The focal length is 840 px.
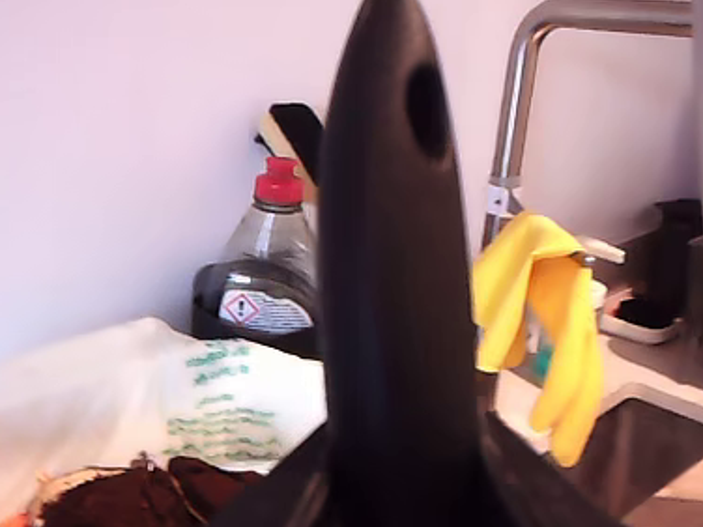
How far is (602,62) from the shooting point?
39.01 inches

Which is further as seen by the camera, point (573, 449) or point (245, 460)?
point (573, 449)

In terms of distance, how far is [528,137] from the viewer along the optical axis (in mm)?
907

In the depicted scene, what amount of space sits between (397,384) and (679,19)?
1.815 feet

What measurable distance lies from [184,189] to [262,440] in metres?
0.175

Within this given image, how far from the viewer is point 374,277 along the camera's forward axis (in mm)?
104

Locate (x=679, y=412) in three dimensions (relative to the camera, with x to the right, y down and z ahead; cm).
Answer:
(35.4, 16.1, 90.1)

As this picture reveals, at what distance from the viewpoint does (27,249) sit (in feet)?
1.636

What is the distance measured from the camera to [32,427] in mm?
435

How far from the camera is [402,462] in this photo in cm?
11.0

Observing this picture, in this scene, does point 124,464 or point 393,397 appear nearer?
point 393,397

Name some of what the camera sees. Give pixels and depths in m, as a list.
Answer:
- white bag (86, 434): 0.462 m
- spray bottle (264, 277): 0.544 m

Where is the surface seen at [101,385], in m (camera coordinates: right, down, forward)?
(-0.135, 0.067, 0.466)

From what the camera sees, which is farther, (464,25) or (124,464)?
(464,25)

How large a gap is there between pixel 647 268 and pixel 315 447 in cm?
109.2

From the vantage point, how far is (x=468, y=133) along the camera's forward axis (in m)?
0.784

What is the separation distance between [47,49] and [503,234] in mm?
357

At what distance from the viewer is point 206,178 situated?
578 millimetres
